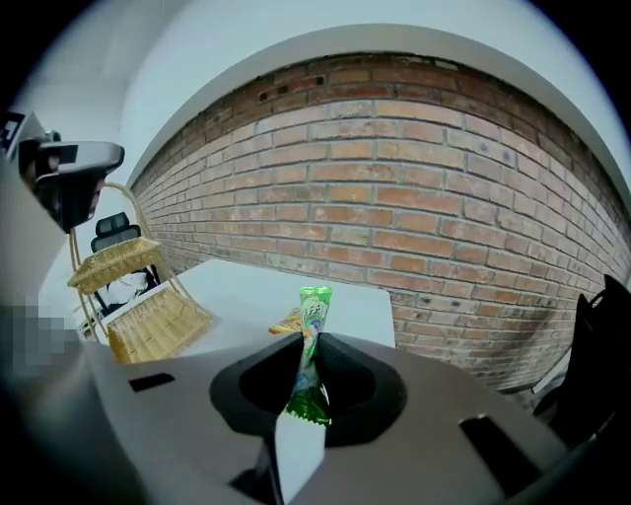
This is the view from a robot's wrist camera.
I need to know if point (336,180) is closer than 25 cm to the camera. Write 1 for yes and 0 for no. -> 0
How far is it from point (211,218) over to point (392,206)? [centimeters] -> 72.6
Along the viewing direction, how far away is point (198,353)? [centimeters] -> 22.7
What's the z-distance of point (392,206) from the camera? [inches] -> 13.8
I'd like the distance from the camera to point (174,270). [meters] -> 1.011
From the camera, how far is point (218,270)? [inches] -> 22.2
